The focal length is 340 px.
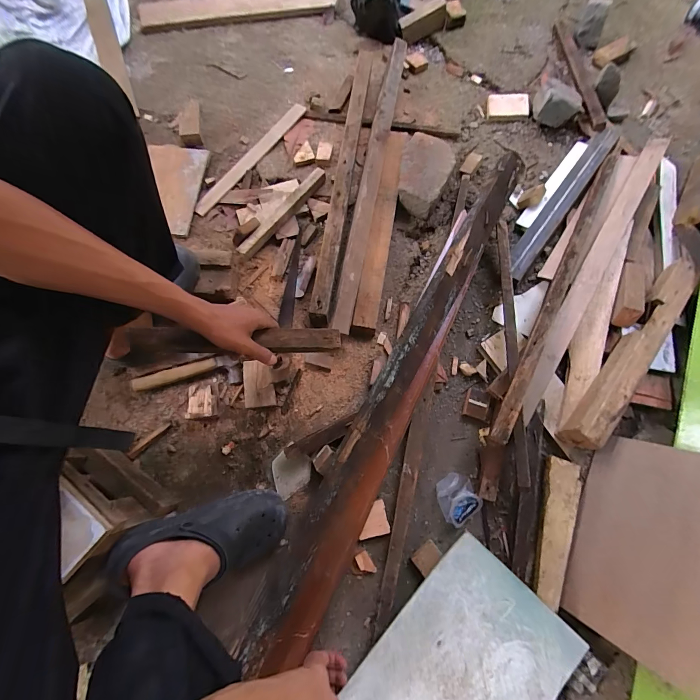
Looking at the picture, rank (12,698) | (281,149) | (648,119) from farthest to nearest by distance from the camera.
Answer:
(648,119) > (281,149) > (12,698)

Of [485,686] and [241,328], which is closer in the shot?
[241,328]

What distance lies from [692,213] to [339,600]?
1.197m

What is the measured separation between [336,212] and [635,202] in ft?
2.324

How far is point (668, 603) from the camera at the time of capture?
50.3 centimetres

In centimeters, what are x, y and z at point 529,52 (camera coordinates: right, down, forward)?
(59.9, -99.5, 113.7)

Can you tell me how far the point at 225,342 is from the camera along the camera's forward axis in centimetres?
46.7

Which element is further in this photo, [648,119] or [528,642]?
[648,119]

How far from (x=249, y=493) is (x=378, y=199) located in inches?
28.47

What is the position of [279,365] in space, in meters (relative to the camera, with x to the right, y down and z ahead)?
(-0.157, 0.034, 0.747)

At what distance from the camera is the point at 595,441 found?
0.634 meters

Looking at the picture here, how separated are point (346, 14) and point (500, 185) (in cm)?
91.9

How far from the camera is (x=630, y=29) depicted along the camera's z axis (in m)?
1.184

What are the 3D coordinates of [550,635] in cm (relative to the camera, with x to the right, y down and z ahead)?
(32.5, 46.6, 55.4)

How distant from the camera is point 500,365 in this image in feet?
2.425

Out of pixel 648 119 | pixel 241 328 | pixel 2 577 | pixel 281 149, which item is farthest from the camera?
pixel 648 119

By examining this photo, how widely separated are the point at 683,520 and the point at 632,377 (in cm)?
25.6

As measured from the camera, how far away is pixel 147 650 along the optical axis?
370 mm

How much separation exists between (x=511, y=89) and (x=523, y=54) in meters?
0.184

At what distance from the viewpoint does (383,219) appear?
33.36 inches

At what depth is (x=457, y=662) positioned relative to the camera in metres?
0.547

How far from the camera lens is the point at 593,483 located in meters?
0.652

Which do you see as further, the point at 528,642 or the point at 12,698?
the point at 528,642
